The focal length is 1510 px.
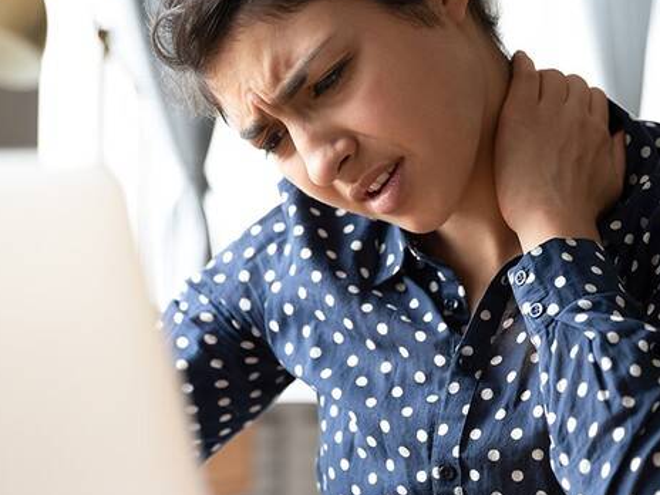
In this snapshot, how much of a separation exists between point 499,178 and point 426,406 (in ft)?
0.69

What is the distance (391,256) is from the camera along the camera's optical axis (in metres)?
1.43

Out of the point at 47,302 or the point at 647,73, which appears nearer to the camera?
the point at 47,302

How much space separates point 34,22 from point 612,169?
4.28 ft

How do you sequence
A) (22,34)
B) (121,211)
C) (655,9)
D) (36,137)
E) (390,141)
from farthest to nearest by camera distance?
(655,9) → (36,137) → (22,34) → (390,141) → (121,211)

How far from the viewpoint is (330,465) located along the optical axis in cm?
140

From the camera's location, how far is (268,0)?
125cm

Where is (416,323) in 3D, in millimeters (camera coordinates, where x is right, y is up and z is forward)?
(78, -69, 1372)

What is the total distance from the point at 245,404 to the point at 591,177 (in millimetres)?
454

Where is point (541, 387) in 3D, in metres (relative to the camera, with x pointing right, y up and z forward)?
(0.17, -0.11, 1.22)

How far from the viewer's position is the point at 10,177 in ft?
1.48

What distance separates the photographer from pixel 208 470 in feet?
8.75

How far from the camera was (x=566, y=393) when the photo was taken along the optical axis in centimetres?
115

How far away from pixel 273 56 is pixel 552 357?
337mm

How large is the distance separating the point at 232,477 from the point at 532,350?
1.77 meters

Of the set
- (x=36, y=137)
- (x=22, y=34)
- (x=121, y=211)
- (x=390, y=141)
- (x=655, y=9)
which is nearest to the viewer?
(x=121, y=211)

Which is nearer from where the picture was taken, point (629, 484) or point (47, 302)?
point (47, 302)

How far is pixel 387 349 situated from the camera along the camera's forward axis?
1378 millimetres

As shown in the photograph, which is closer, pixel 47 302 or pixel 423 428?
pixel 47 302

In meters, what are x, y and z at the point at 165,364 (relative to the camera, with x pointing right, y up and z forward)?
(-0.05, -0.04, 0.46)

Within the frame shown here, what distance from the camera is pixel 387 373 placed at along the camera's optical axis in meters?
1.37

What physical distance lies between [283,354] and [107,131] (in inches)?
86.8

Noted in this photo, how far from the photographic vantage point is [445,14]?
1.37 metres
